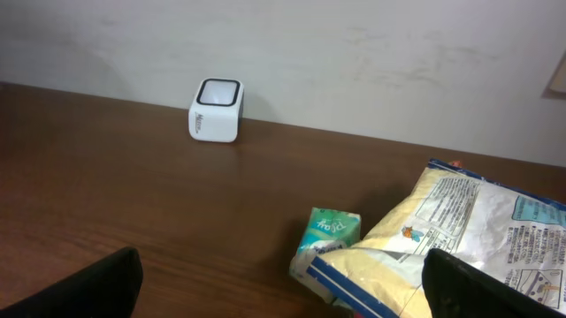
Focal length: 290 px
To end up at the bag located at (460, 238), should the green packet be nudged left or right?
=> right
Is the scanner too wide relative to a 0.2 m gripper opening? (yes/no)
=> no
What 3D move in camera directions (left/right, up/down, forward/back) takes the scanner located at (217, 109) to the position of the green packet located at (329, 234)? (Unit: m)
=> 0.160 to the right, 0.158 down, 0.250 back
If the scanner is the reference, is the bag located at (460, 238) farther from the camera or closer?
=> closer
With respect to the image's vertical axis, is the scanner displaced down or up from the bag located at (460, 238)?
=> up
